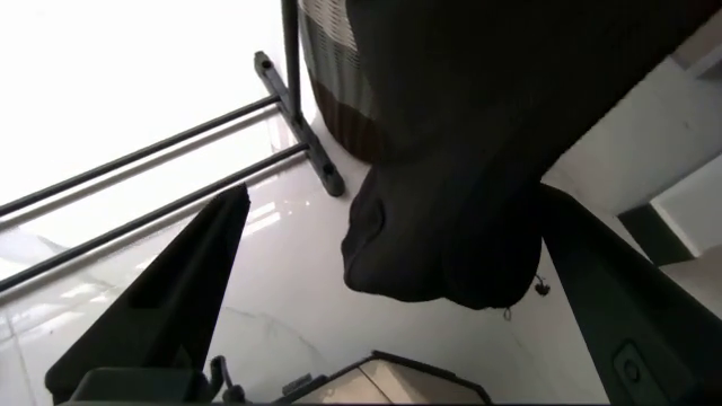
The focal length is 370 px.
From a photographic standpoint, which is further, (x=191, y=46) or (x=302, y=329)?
(x=191, y=46)

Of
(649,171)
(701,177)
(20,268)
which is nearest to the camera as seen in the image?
(20,268)

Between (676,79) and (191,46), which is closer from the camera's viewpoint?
(191,46)

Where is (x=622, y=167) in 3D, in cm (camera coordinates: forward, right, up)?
(95.2, 68.9, 10.1)

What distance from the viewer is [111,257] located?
0.713 meters

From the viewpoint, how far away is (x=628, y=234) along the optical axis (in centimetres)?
88.3

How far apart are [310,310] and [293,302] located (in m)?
0.037

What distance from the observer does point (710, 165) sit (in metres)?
0.825

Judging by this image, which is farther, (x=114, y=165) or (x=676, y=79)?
(x=676, y=79)

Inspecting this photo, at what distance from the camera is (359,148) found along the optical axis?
2.666 feet

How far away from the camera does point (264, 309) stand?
71.8 cm

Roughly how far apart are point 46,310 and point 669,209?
1.269 meters

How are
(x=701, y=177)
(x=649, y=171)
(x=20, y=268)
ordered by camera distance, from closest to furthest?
1. (x=20, y=268)
2. (x=701, y=177)
3. (x=649, y=171)

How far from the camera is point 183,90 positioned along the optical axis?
861 mm

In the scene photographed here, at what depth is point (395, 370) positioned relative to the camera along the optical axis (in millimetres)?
477

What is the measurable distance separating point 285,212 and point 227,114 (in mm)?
263

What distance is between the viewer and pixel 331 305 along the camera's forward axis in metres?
0.738

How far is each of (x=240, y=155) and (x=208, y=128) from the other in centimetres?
9.2

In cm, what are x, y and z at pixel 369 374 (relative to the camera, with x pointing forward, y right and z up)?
(47.0, 1.4, -21.7)

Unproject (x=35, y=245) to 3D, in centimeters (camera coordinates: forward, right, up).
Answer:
(70.3, -62.3, -7.6)

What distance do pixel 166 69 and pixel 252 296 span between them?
1.920 ft

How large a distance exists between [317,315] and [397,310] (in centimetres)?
16.3

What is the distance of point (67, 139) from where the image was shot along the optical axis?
30.79 inches
